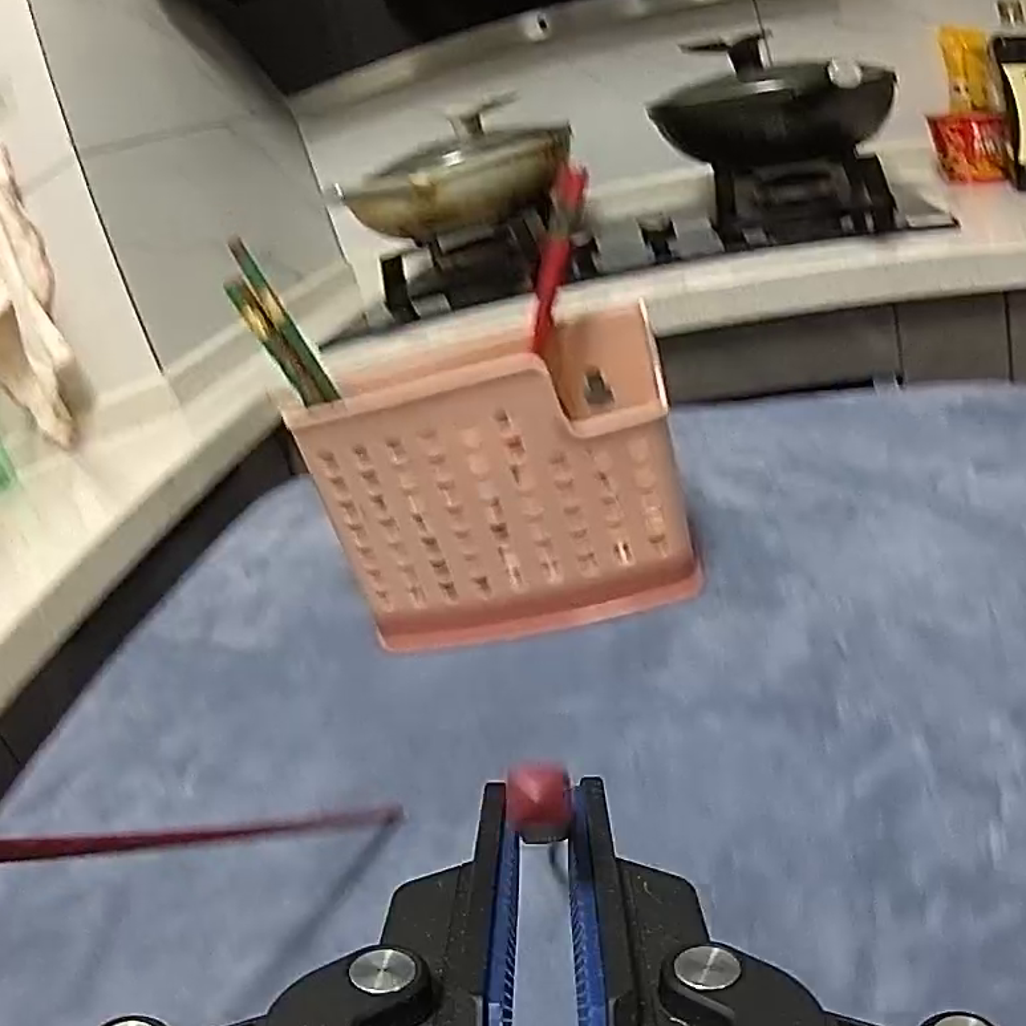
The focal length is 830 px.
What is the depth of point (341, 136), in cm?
121.3
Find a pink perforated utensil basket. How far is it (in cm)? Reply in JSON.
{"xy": [486, 510], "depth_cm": 40.5}
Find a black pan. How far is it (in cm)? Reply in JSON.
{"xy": [766, 114], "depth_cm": 77.0}
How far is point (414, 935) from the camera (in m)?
0.086
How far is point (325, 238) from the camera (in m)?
1.284
